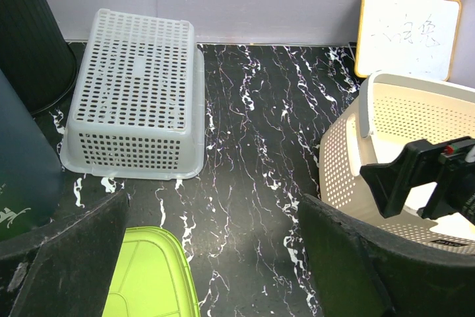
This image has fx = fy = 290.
Query: Going by the image alone, is the black ribbed cylinder on the right or the left of the white basket located at (134, 133)?
Result: left
Query: In relation to the dark round bin located at (2, 181), is the white basket located at (134, 133) right or left in the image?
Result: right
Query: If the robot picked up the white basket located at (134, 133) and carried it over to the dark round bin located at (2, 181), would it move up or down in the image?
Result: down
